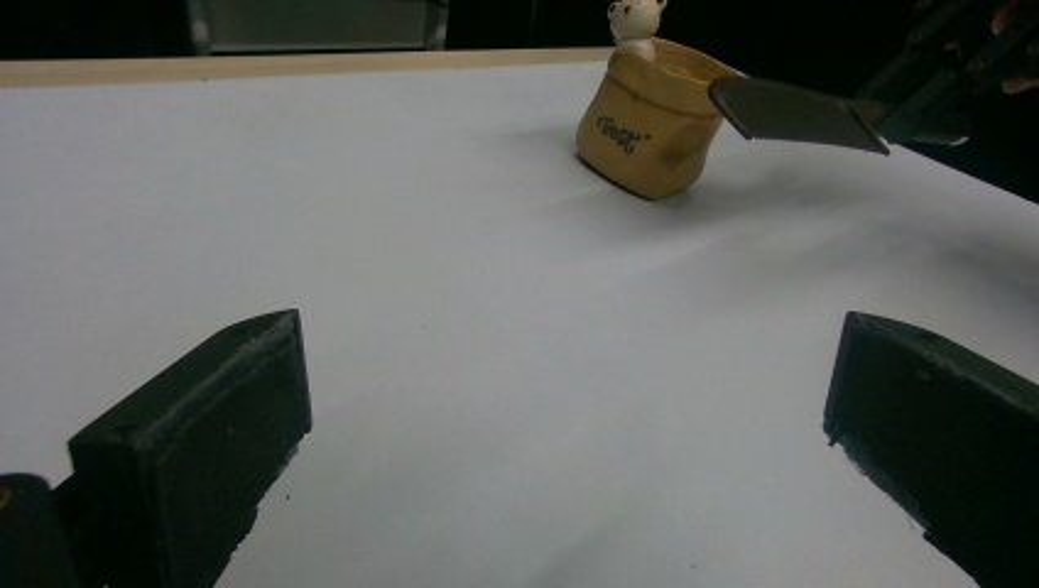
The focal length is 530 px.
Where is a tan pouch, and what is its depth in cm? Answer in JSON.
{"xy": [650, 121], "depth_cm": 30.7}
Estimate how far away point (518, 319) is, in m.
0.228
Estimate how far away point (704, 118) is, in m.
0.306
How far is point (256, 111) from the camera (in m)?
0.316
